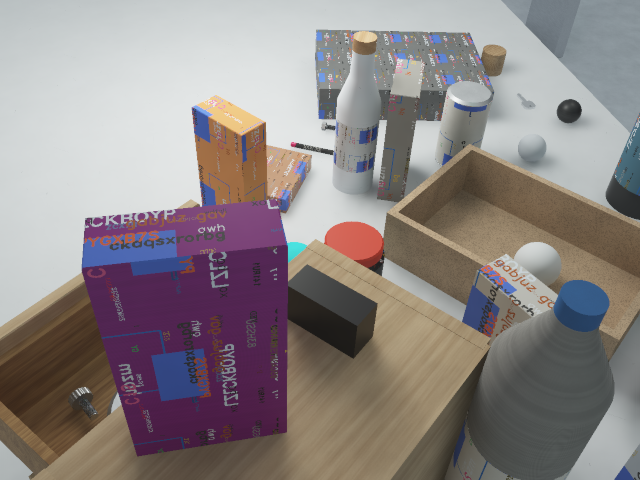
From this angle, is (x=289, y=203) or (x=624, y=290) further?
(x=289, y=203)

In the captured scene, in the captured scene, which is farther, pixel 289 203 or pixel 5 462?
pixel 289 203

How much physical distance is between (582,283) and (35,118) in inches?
36.79

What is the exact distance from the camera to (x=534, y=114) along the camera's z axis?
1.147 meters

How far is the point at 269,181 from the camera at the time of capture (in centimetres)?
94.6

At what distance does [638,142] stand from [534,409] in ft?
1.940

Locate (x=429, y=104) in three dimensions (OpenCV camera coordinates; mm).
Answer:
(180, -223, 1098)

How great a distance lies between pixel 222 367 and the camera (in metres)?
0.384

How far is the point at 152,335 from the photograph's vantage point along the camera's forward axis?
353 mm

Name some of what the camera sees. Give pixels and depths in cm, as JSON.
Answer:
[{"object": "can", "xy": [463, 119], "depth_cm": 95.4}]

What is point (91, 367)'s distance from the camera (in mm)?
597

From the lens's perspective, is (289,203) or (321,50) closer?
(289,203)

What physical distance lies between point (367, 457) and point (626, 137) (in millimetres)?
879

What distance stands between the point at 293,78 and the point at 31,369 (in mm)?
792

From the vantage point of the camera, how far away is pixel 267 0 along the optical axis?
4.711ft

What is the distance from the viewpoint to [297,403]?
1.526 feet

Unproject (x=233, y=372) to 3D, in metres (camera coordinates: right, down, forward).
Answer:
(-0.050, 0.077, 0.390)

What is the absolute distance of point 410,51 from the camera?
1.172 m
